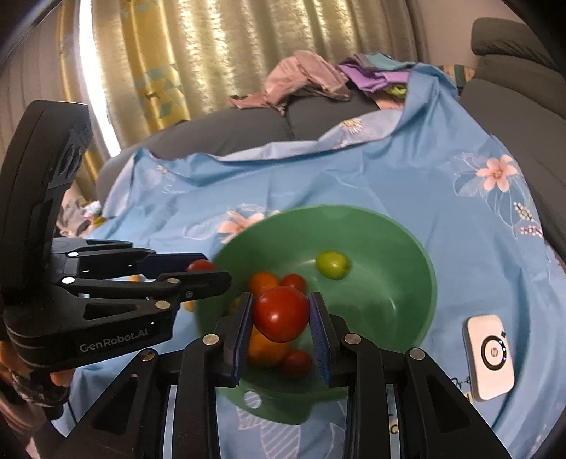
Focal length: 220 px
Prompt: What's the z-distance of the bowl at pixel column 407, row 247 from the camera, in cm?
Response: 17.9

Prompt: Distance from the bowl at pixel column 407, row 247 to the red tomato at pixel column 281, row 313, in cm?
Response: 14.2

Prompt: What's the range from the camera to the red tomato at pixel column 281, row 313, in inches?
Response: 4.1

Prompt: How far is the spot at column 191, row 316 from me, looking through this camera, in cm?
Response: 25.1

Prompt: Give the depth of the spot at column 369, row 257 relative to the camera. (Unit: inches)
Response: 9.1

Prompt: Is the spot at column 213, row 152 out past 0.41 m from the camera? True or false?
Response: true

